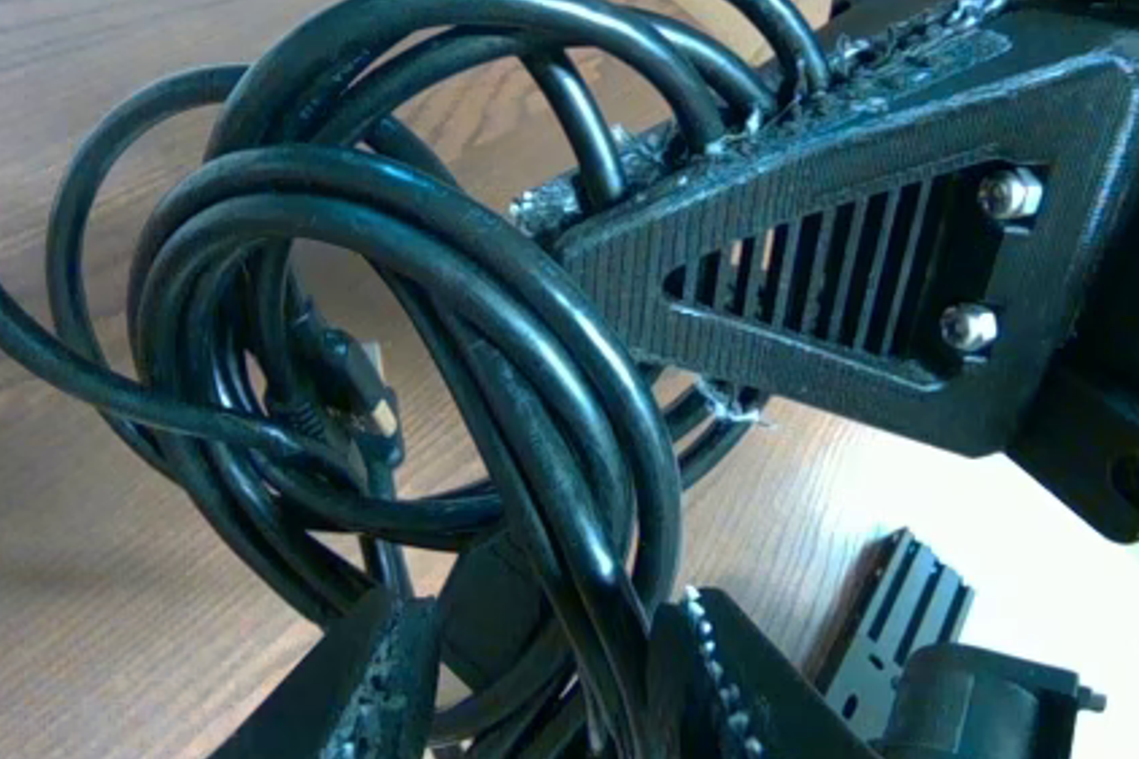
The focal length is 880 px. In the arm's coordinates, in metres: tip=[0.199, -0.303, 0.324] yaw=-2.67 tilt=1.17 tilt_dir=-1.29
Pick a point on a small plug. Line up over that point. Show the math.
Small plug: at (341, 382)
Going straight down, the gripper lands: below the image
Offset right in the image ≈ -0.022 m
Offset up in the image ≈ 0.045 m
Image right, in the arm's axes = (cos(yaw), sin(yaw)) = (cos(-2.67), sin(-2.67)) = (-0.891, -0.454)
Image up, in the arm's axes = (-sin(yaw), cos(yaw)) = (0.454, -0.891)
Move = offset right · image right + offset up · image up = -0.022 · (-0.891, -0.454) + 0.045 · (0.454, -0.891) = (0.040, -0.030) m
New position = tip + move = (0.199, -0.303) + (0.040, -0.030) = (0.239, -0.333) m
Length of the move = √(0.040² + (-0.030)²) = 0.050 m
Lined up before the move (within 0.02 m)? 0.050 ≥ 0.02, so no
